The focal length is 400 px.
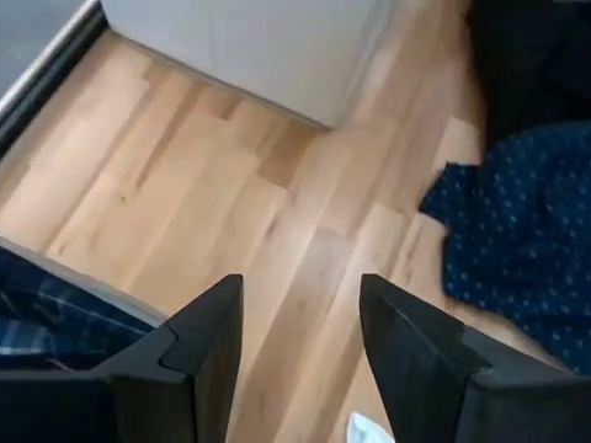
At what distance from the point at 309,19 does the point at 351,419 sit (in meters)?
0.341

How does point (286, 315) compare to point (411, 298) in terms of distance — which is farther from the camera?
point (286, 315)

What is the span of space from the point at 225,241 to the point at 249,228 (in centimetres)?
2.7

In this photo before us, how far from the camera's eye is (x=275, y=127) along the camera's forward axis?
0.443 metres

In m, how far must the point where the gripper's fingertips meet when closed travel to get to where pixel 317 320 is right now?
0.282

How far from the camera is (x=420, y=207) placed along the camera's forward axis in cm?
43.3

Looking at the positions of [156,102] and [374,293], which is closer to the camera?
[374,293]

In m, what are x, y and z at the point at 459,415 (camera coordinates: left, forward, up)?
(-0.025, 0.063, -0.030)

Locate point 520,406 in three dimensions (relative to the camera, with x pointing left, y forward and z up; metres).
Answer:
(-0.028, 0.051, -0.023)

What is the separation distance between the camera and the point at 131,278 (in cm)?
36.8

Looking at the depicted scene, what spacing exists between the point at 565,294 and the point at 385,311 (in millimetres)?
366

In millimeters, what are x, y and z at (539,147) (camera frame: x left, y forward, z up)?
(-240, 406, 73)

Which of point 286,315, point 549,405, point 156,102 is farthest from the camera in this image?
point 156,102

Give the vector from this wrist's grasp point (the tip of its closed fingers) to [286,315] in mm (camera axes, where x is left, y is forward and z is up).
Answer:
(12, 269, -69)

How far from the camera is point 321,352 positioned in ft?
1.222

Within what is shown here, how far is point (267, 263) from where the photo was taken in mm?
392

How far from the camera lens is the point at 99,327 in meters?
0.294

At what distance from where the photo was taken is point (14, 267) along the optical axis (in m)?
0.300

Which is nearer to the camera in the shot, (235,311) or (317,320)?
(235,311)

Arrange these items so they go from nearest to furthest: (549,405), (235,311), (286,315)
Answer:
(549,405) < (235,311) < (286,315)

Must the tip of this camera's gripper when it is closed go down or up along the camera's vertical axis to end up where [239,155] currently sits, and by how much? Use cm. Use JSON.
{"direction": "up", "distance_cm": 9.1}

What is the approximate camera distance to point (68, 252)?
1.204ft

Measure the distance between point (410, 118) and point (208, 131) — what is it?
23.2 centimetres

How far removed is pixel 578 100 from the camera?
0.443 metres

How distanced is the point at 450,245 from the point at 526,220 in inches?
2.74

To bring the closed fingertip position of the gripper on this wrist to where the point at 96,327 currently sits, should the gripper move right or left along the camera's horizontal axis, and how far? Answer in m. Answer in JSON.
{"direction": "left", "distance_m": 0.155}

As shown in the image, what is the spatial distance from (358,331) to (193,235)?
0.607 ft
